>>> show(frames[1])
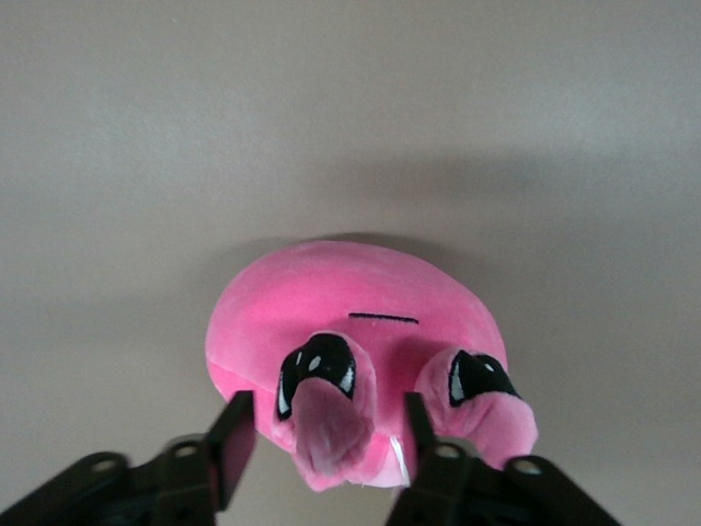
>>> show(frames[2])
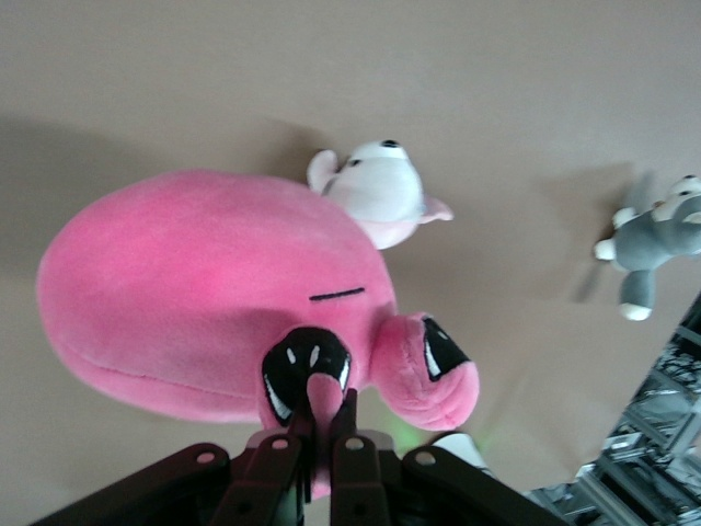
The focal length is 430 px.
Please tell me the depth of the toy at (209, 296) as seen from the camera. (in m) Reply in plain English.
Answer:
As far as I can tell, the toy at (209, 296) is 0.175 m from the camera.
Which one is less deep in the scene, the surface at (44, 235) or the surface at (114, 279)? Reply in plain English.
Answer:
Comparing how far the surface at (44, 235) and the surface at (114, 279) are from the camera, the nearer is the surface at (114, 279).
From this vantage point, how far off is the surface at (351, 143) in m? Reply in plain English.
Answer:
Seen from the camera, the surface at (351, 143) lies at a depth of 0.535 m.
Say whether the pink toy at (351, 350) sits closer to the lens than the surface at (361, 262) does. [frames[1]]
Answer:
yes
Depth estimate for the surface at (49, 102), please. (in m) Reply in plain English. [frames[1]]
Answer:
The distance from the camera to the surface at (49, 102) is 0.289 m.
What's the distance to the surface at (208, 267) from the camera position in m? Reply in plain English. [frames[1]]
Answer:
The camera is separated from the surface at (208, 267) by 0.323 m.
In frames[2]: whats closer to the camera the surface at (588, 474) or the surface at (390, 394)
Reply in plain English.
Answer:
Looking at the surface at (588, 474) and the surface at (390, 394), what sits nearer the lens is the surface at (390, 394).
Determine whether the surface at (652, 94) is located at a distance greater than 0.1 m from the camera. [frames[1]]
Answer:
yes
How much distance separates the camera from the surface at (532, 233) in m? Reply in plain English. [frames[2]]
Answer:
The z-distance from the camera to the surface at (532, 233) is 0.746 m.
